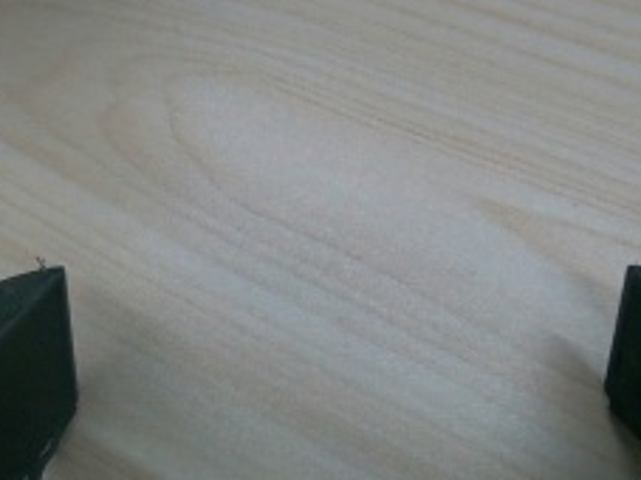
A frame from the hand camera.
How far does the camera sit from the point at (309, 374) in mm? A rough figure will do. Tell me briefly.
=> Roughly 103 mm.
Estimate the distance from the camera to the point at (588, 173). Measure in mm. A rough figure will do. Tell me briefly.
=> Maybe 124 mm.
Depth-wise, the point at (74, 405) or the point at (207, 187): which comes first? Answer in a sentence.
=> That would be the point at (74, 405).
